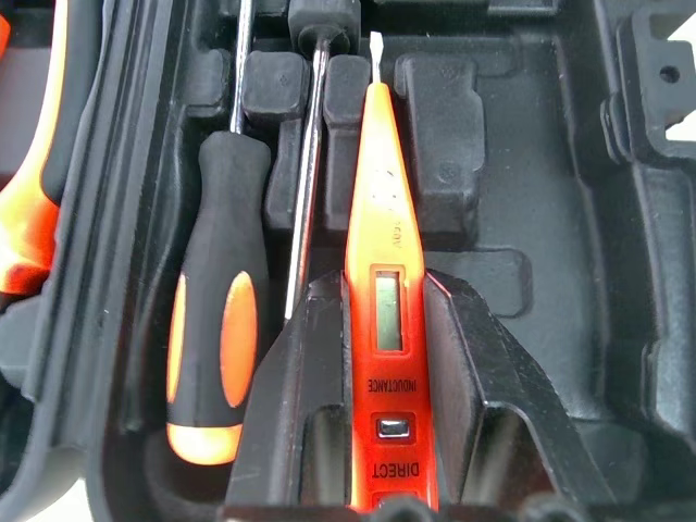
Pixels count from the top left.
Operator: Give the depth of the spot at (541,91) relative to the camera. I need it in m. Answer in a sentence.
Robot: The range from the camera to the spot at (541,91) is 0.130 meters.
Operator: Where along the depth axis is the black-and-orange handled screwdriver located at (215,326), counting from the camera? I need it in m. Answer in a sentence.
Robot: From the viewpoint of this photo, the black-and-orange handled screwdriver located at (215,326) is 0.103 meters away.
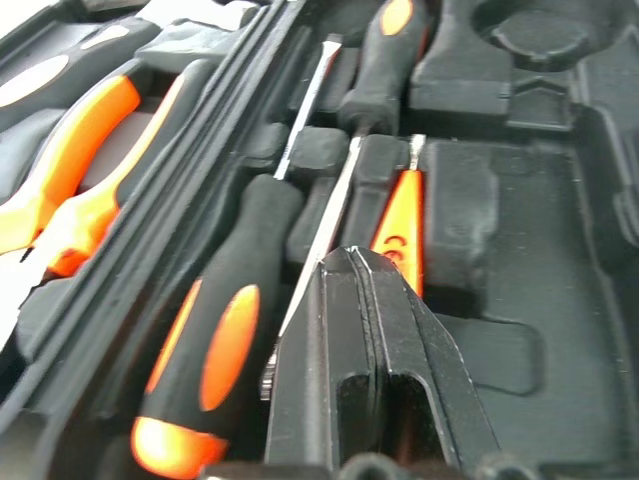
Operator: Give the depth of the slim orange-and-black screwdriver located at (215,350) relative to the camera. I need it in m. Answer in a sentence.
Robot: The range from the camera to the slim orange-and-black screwdriver located at (215,350) is 0.095 meters.
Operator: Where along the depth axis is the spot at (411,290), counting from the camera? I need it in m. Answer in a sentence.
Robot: From the viewpoint of this photo, the spot at (411,290) is 0.077 meters away.
